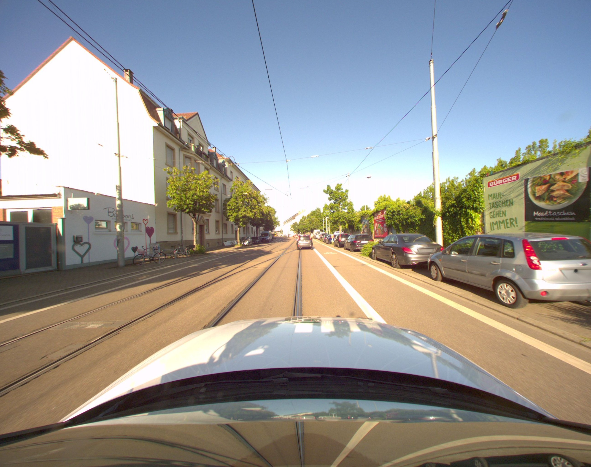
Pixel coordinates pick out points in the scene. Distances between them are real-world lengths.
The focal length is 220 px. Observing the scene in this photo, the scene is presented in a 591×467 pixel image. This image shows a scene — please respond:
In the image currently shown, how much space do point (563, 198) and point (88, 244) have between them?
2072 centimetres

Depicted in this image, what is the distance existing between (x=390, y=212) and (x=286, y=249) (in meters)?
10.5

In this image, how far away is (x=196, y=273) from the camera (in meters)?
9.61

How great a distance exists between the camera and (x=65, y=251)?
11615 mm

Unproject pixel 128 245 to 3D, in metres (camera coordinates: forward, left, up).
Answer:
(15.77, 11.68, -0.81)

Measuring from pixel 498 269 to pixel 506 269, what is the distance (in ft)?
0.64

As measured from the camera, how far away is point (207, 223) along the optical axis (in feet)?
94.2

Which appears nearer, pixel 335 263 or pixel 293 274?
pixel 293 274

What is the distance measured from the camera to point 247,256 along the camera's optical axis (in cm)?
1646

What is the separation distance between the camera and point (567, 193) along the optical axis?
6.28m

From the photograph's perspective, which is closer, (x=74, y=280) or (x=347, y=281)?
(x=347, y=281)

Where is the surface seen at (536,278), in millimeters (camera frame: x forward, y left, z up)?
(3930, -4355, -798)

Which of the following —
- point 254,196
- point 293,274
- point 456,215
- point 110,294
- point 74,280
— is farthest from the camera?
point 254,196

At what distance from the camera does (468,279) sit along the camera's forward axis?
543cm

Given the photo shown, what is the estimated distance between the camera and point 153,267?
12591 mm

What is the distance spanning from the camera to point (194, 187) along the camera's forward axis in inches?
703

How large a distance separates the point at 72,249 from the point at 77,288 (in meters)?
5.96

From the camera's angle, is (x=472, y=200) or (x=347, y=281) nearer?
(x=347, y=281)

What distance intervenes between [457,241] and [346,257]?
8.23 meters

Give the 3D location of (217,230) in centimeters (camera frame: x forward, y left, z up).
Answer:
(3295, 1150, 46)

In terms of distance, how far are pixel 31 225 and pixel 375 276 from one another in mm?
15280

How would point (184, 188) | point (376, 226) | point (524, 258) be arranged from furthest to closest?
point (376, 226)
point (184, 188)
point (524, 258)

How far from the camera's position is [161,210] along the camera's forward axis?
1963cm
